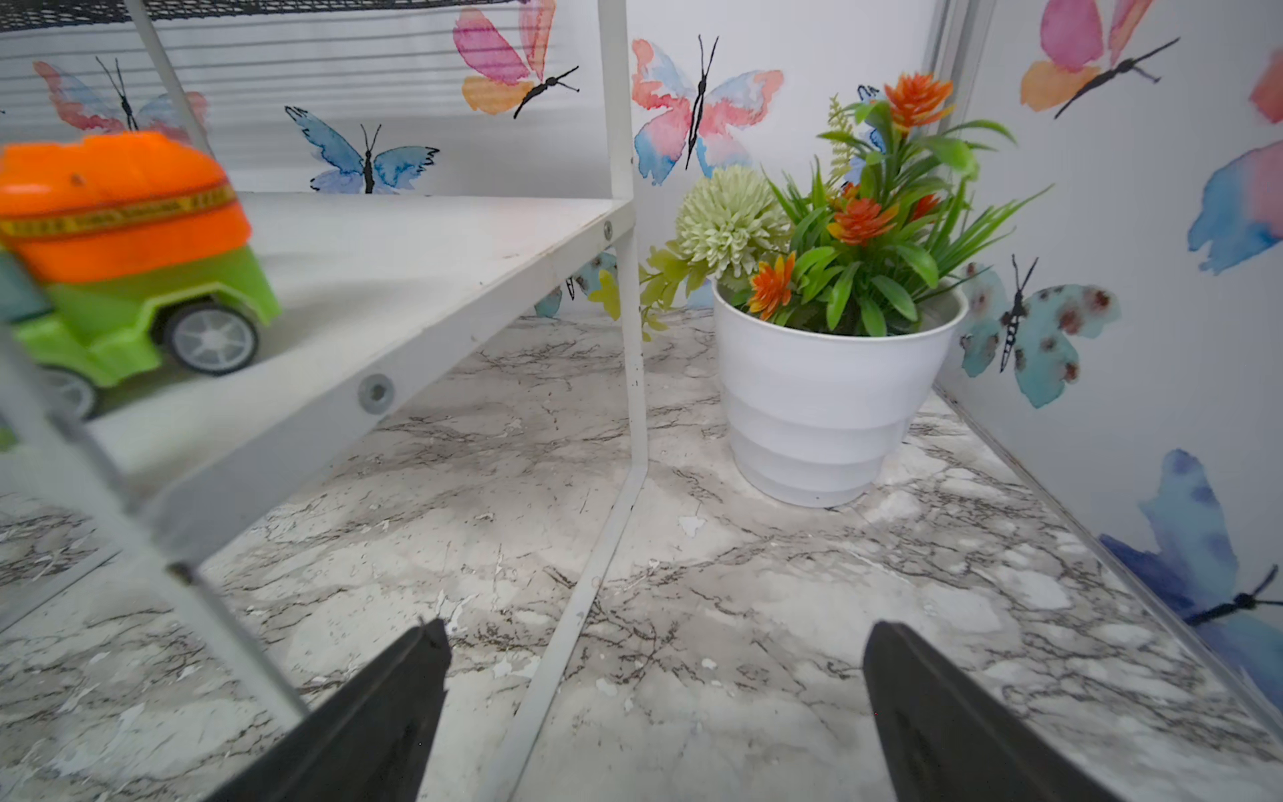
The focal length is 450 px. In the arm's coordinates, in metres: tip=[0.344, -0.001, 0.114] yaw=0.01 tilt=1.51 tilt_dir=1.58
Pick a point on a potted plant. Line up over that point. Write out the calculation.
Potted plant: at (839, 305)
Going straight down, the gripper lands: below the image
Offset right in the image ~ 0.089 m
Offset up in the image ~ 0.143 m
Image right, in the arm's axes = (cos(yaw), sin(yaw)) = (cos(0.01), sin(0.01)) = (1.000, 0.010)
Image up, in the arm's axes = (-sin(yaw), cos(yaw)) = (-0.010, 1.000)
Move = offset right * image right + offset up * image up = 0.089 * (1.000, 0.010) + 0.143 * (-0.010, 1.000) = (0.088, 0.144) m
Target = tip + move = (0.344, -0.001) + (0.088, 0.144) = (0.432, 0.143) m
Distance to move = sqrt(0.088**2 + 0.144**2) = 0.169 m
Lined up already (within 0.02 m)? 0.169 >= 0.02, so no
